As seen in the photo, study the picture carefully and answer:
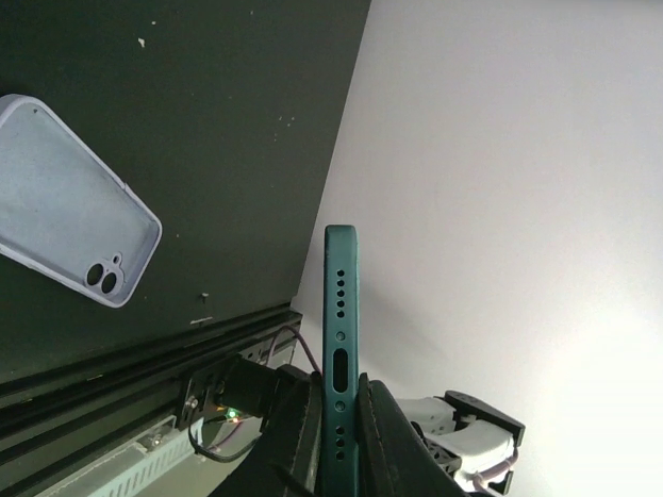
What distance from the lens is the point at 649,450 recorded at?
69.6 cm

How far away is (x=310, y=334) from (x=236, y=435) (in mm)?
251

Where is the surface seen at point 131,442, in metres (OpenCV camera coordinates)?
(-0.185, 0.179, 0.382)

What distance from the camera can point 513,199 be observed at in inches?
29.67

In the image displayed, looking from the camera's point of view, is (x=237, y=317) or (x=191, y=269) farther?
(x=237, y=317)

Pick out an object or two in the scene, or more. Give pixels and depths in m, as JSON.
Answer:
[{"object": "lavender phone case", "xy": [63, 213], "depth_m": 0.255}]

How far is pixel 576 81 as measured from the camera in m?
0.735

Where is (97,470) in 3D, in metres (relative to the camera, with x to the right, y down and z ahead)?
(-0.197, 0.188, 0.348)

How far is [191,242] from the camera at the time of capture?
40.2 centimetres

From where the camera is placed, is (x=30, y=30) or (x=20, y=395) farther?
(x=20, y=395)

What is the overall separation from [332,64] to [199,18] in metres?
0.346

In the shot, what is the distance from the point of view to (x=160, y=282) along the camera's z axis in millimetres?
370

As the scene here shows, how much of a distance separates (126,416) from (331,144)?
1.753 ft

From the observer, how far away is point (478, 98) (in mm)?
774

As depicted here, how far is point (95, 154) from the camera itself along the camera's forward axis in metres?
0.259

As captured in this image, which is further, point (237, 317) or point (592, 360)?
point (592, 360)

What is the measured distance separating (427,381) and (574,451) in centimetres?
28.0

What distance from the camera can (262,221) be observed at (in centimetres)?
55.0
